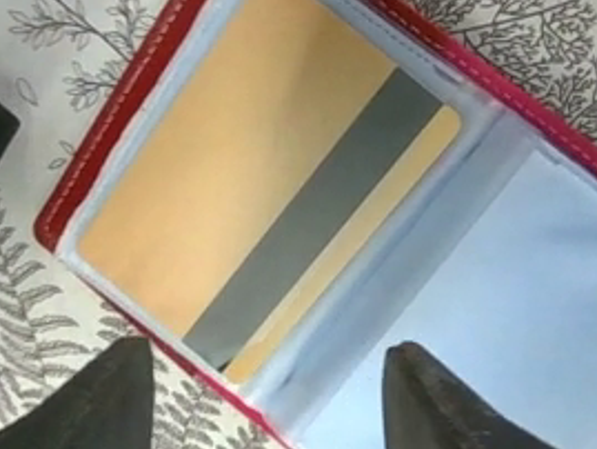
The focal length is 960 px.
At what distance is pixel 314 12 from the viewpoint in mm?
206

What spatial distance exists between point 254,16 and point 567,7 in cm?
6.6

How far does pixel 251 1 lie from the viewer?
209mm

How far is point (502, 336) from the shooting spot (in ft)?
0.692

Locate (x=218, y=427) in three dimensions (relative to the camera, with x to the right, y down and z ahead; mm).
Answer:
(-21, 53, 249)

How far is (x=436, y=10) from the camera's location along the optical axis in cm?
21.1

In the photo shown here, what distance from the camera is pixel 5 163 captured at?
0.251 metres

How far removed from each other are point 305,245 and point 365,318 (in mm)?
22

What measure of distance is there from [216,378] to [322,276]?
41 millimetres

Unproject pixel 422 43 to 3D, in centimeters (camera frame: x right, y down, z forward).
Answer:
(2.6, -3.8, 20.6)

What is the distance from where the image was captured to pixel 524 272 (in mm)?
207

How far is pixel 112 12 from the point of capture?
0.233 metres

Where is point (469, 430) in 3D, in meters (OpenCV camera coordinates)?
(0.018, 0.022, 0.104)

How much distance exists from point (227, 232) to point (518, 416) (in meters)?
0.078

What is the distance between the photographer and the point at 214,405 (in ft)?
0.813

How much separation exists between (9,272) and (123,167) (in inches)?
2.13

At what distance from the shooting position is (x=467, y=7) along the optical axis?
20.9 centimetres
